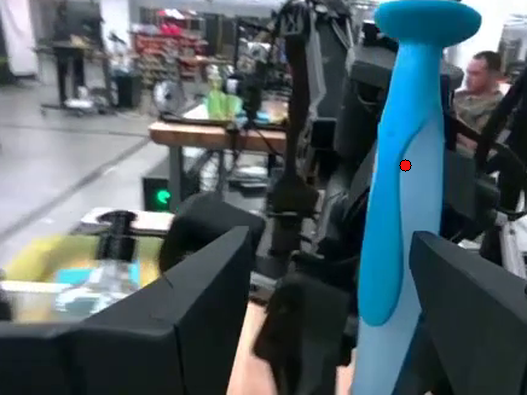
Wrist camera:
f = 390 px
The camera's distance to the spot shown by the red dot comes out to 122 mm.
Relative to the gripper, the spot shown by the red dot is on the right.
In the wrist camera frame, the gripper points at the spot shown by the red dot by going up.
